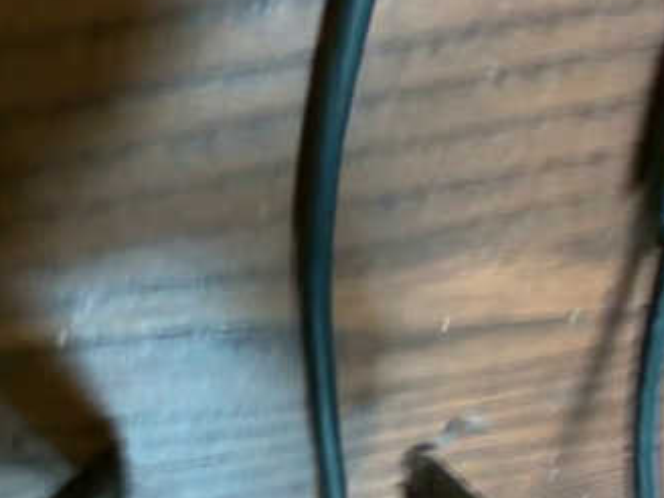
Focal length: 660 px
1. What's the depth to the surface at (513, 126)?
8.6 cm
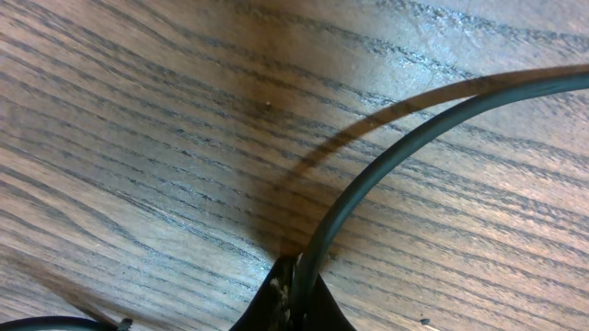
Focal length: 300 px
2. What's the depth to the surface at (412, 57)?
7.3 cm
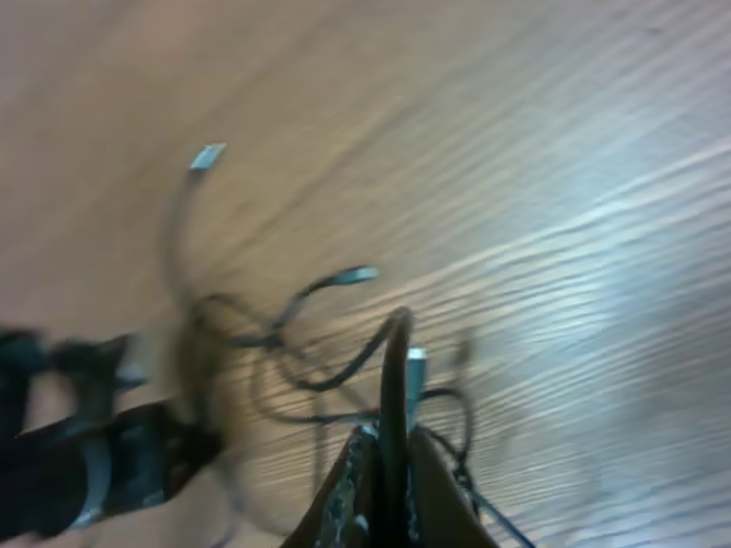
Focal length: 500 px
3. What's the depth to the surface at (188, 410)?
46.2 cm
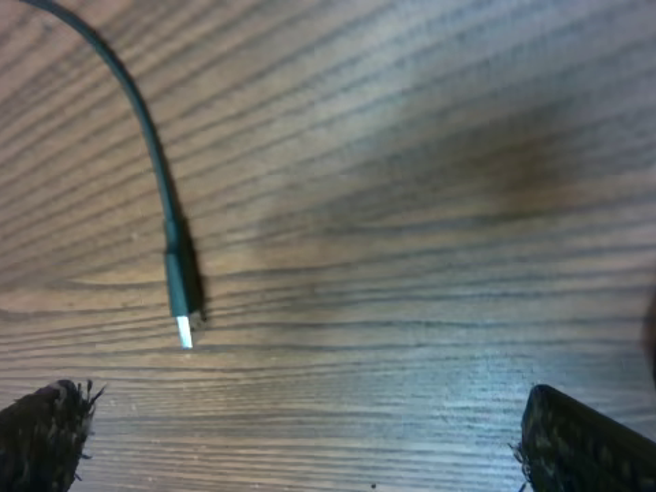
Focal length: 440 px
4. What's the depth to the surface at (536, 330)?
14.4 cm
